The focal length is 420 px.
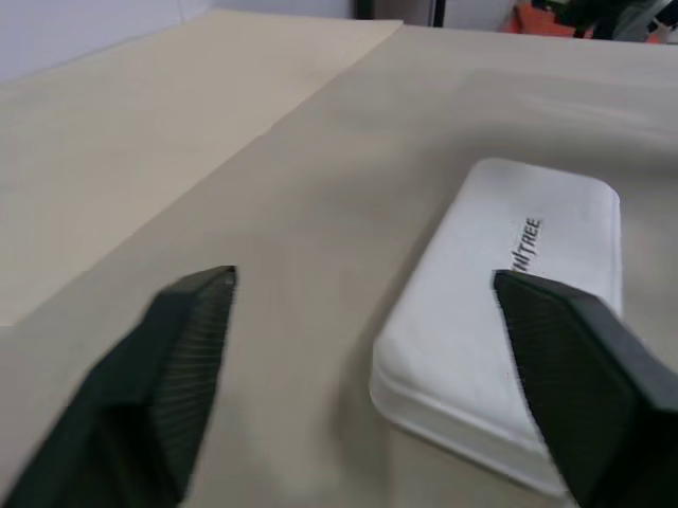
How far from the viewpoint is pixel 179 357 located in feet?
0.21

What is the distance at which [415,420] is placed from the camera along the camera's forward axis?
0.493 ft

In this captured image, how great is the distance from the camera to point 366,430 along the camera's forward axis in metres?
0.16

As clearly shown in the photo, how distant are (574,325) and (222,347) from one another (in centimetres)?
6.7

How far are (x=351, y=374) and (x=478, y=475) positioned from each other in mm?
59

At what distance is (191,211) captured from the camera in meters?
0.27

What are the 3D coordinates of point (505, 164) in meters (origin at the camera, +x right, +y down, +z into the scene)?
(0.106, -0.057, 0.265)

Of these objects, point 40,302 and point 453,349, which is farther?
point 40,302

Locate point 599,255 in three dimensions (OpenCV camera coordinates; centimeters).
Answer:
(12.7, 0.0, 20.1)

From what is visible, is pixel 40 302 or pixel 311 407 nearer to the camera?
pixel 311 407

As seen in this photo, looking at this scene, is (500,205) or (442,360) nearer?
(442,360)

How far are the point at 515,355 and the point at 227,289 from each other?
0.217 ft

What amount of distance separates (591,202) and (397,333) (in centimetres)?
15.2

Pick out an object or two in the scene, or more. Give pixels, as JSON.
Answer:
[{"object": "case", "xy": [456, 296]}]

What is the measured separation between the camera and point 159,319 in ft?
0.23

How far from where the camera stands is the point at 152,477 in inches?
2.53

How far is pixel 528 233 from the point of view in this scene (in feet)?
0.70

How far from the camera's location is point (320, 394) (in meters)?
0.17
